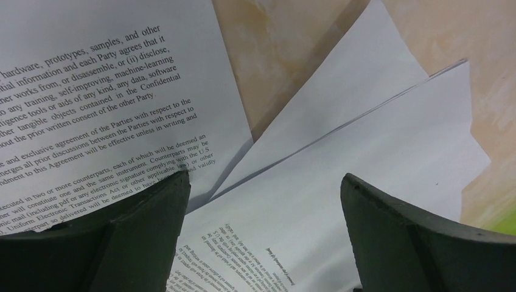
Sideways distance, fingertips to the files at pixel column 292, row 219? In metres, please. Use a full sentence.
=> To be in line with the files at pixel column 292, row 219, the fingertips should slide 0.022 m to the right.
